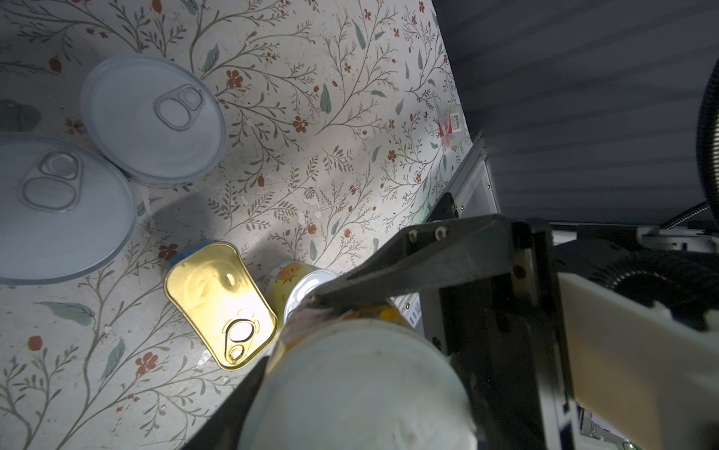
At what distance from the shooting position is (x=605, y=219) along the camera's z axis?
0.58 metres

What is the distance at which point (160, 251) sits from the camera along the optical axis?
0.21 metres

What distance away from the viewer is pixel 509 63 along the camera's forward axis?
0.50 metres

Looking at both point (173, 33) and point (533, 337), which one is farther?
point (173, 33)

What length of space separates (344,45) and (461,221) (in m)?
0.32

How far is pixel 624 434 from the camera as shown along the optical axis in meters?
0.09

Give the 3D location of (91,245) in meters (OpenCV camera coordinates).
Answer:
(-0.157, 0.011, 0.147)

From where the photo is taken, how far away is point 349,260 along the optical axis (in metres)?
0.35

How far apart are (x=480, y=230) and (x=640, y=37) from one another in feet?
1.80

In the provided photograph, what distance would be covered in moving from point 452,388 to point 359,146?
322 mm

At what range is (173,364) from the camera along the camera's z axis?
225mm

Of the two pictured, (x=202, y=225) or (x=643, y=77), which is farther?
(x=643, y=77)

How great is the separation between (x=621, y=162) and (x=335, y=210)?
57.9 cm

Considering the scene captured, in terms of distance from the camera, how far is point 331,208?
33.1cm

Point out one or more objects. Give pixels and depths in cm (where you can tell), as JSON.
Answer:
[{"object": "white lid", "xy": [361, 389]}, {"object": "flat gold-topped tin", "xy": [222, 303], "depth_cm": 20.5}]

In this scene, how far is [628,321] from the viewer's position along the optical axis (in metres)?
0.09

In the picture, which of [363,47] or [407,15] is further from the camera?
[407,15]

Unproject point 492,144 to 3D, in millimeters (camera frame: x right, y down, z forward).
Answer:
(326, -186, 623)
